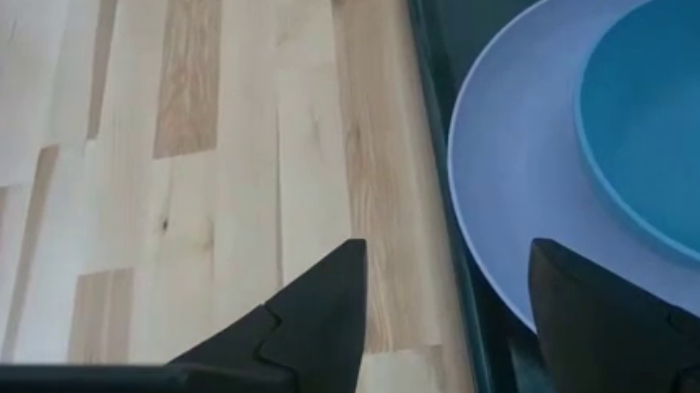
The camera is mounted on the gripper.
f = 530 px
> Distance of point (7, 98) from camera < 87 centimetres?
yep
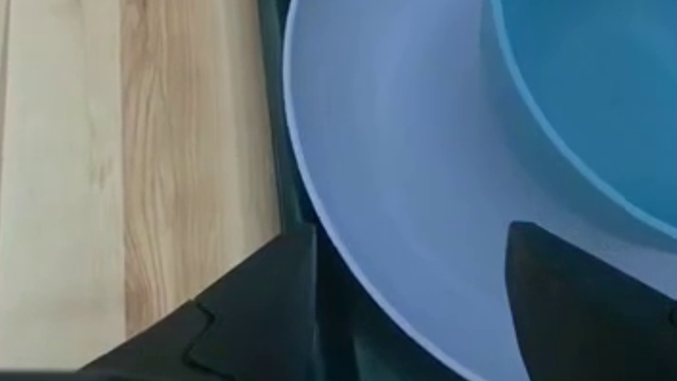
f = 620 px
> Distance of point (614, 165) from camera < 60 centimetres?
yep
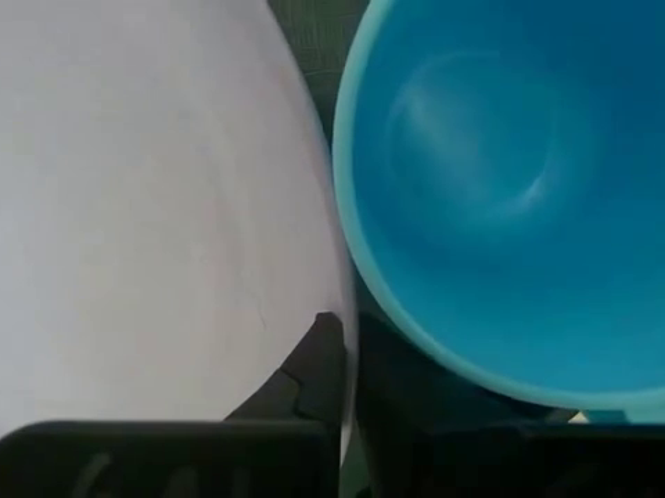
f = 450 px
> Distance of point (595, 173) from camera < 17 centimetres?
yep
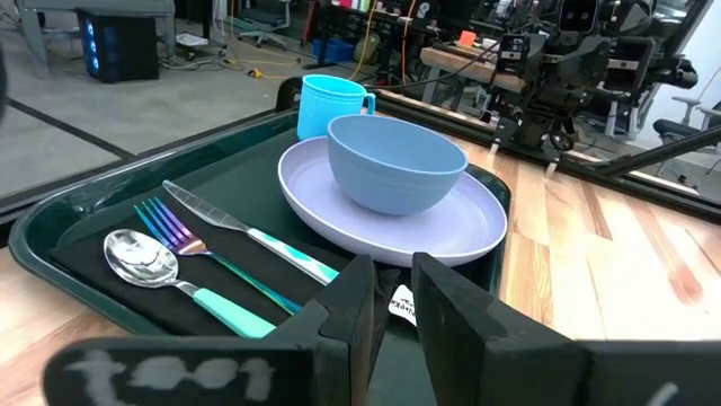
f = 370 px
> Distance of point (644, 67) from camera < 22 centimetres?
nope
